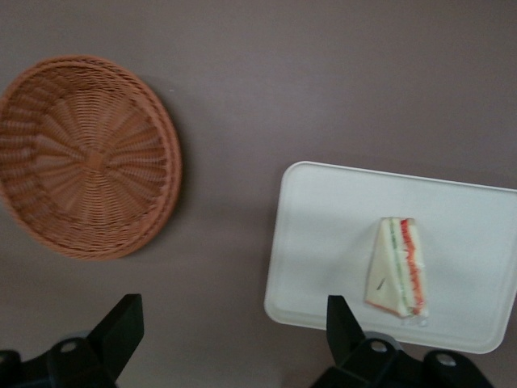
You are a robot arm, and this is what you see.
Question: In image coordinates, is the basket at x=86, y=154 located right or left of the tray at x=323, y=242?
Answer: left

Question: As seen in the frame, should the basket at x=86, y=154 be carried up or down to reach the tray at x=323, y=242?
Answer: down

Question: Looking at the picture, is the basket at x=86, y=154 down or up from the sandwich? Just say which.
Answer: up

